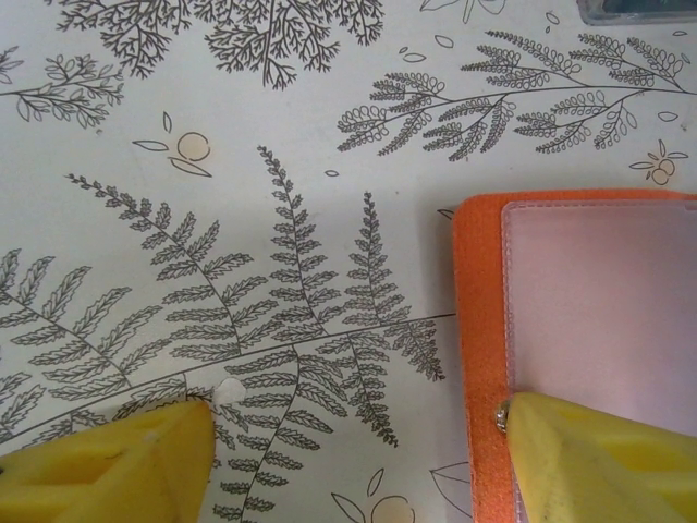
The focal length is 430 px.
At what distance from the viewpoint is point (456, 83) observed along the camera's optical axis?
11.4 cm

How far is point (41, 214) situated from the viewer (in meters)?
0.094

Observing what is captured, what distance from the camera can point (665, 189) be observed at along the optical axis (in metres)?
0.121

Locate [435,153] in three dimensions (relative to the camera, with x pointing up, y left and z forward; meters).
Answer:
(0.029, -0.022, 0.111)

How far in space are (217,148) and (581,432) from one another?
0.315 ft

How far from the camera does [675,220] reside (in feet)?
0.360

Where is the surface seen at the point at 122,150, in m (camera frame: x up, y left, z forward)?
(0.026, 0.054, 0.098)

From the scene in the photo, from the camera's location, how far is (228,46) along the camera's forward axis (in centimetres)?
10.5

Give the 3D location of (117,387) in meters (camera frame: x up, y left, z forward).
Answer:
(-0.028, 0.052, 0.093)

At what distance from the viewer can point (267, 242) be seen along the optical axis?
10.2 cm

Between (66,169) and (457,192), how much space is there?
9.4 cm

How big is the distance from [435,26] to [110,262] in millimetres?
102

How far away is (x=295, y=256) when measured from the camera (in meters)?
0.102

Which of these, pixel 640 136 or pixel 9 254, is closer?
pixel 9 254

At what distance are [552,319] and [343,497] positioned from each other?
0.066m

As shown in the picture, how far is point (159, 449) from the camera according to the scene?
7.1 centimetres

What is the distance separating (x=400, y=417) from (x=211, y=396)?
0.045 metres

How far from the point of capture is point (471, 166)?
0.368ft

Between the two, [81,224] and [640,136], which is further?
[640,136]

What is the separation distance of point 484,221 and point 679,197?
5.7 cm
